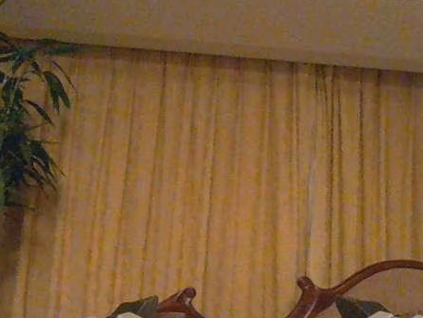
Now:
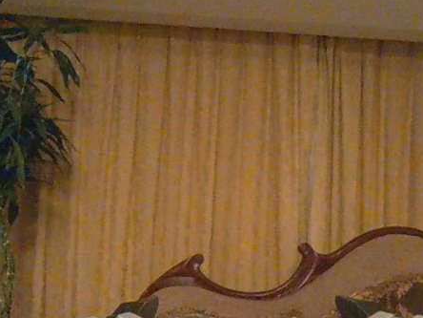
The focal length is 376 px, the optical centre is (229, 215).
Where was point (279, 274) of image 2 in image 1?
[277, 311]
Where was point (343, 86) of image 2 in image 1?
[342, 115]
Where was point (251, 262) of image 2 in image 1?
[246, 296]
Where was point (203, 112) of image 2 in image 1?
[198, 138]
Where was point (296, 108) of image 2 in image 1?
[294, 136]
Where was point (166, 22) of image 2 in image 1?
[162, 47]
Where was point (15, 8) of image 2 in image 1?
[8, 29]
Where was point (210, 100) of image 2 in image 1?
[205, 127]
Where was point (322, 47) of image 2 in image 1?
[321, 75]
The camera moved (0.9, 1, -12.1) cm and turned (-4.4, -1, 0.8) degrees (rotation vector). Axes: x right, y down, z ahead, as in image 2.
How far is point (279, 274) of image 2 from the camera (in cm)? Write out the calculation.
Match in image 1: (277, 311)
Lens distortion: small
With the camera's turn undone = (277, 311) rotated by (4.4, 1, -0.8) degrees = (284, 280)
Parallax in y = 280 − 274 = 6 px, too small to triangulate
Depth ≈ 247.9 cm
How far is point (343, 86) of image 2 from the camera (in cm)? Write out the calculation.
Match in image 1: (342, 115)
Lens distortion: small
With the camera's turn undone = (342, 115) rotated by (4.4, 1, -0.8) degrees = (350, 81)
Parallax in x = 350 − 343 = 7 px, too small to triangulate
Depth ≈ 254.2 cm
